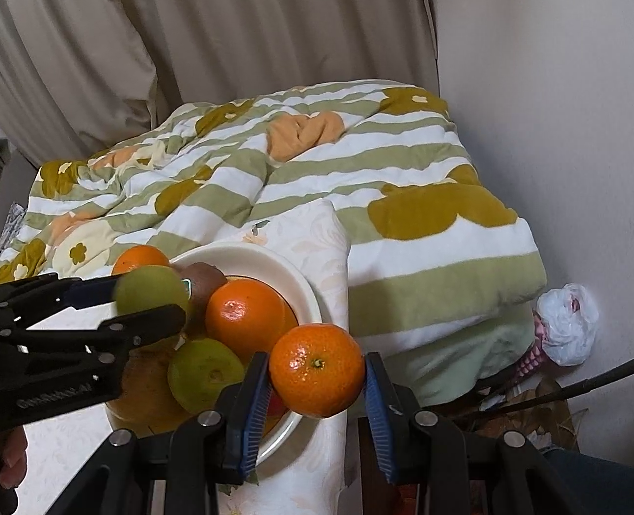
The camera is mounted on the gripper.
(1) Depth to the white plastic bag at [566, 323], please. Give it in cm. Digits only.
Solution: 41.1
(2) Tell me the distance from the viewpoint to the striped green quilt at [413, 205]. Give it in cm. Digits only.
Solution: 43.0
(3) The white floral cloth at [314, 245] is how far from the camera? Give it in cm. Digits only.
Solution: 27.4
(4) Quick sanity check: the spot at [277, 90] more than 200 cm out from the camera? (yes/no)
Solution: no
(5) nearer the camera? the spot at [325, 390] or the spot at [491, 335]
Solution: spot at [325, 390]
